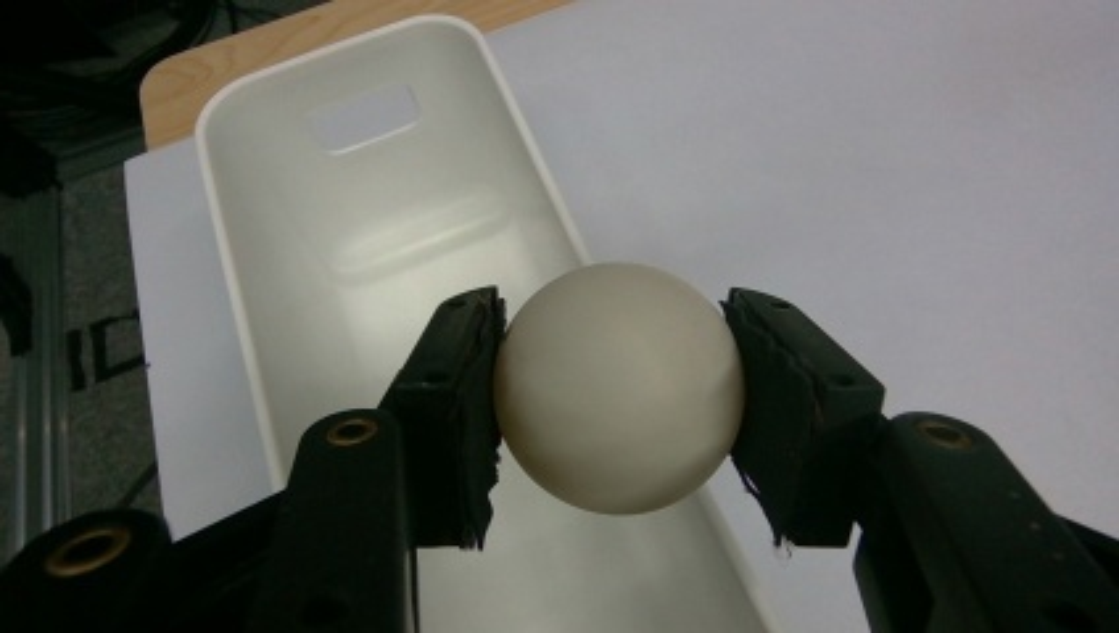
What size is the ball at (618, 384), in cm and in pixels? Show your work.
Real size ≈ 4.1 cm
Edges: (618, 262), (618, 512)
Size in the image = 512 - 262 = 250 px
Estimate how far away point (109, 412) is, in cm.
102.8
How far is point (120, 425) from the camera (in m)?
1.02
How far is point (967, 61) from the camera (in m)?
0.29
